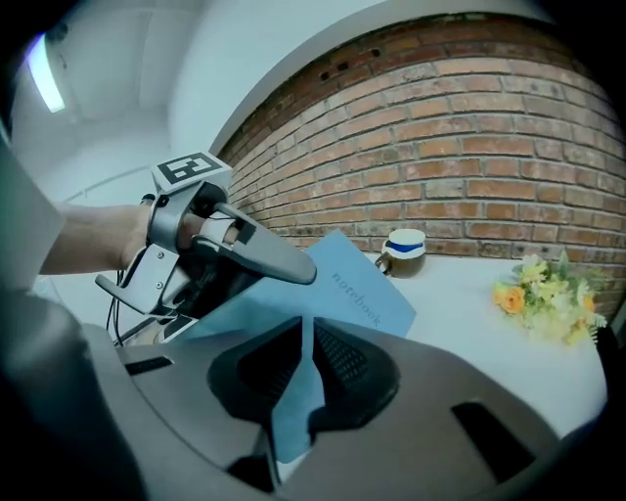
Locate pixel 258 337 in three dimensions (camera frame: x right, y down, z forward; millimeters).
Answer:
(-29, 51, 74)

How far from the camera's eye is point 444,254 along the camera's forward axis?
1.245ft

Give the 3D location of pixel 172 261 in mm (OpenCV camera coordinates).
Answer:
(-101, 11, 85)

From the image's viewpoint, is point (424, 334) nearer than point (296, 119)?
Yes

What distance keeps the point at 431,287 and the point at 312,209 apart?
0.525m

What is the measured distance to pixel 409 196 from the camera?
0.389 meters

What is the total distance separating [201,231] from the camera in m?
0.105

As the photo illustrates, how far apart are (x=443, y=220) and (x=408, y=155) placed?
0.720ft

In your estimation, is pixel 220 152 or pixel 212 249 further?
pixel 220 152

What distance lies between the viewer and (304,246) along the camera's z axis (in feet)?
2.515

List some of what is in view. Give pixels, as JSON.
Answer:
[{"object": "notebook", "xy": [357, 289]}]

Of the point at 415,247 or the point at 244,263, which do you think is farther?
the point at 415,247

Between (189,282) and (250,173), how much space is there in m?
0.904

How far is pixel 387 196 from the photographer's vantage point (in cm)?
43.0

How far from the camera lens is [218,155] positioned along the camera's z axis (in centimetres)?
97.5

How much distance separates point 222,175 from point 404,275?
350mm

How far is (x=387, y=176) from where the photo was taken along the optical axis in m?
0.405

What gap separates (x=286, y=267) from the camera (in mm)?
117
